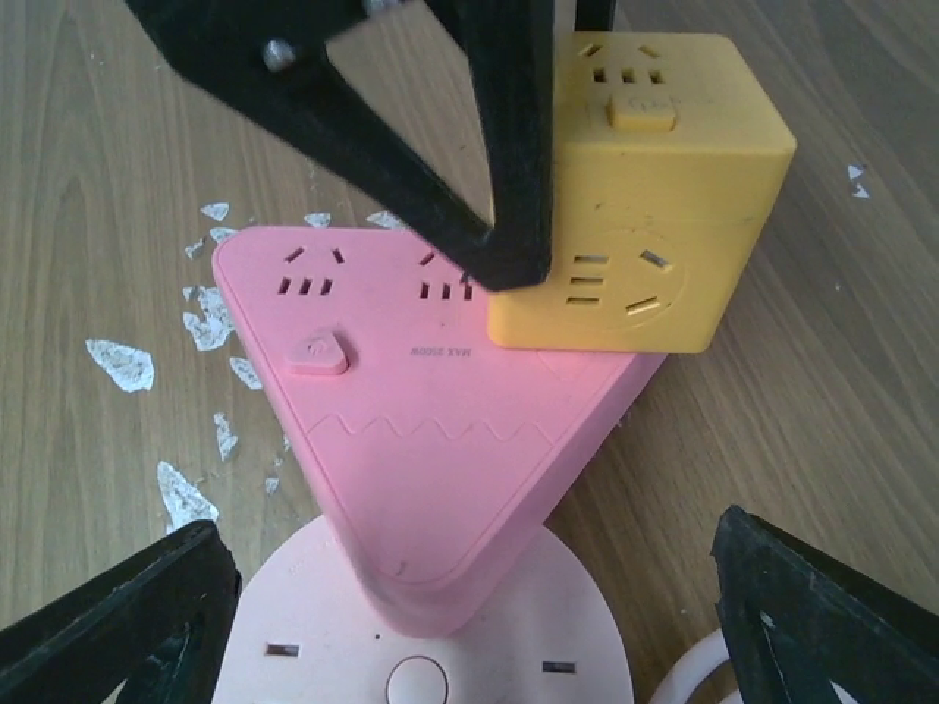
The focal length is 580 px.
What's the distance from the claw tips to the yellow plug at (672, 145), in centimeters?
8.4 centimeters
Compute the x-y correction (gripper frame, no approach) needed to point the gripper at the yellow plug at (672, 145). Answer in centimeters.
right: 3.9 centimeters, up: 5.9 centimeters
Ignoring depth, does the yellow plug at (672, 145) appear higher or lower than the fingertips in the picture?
higher
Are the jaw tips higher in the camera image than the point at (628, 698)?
yes
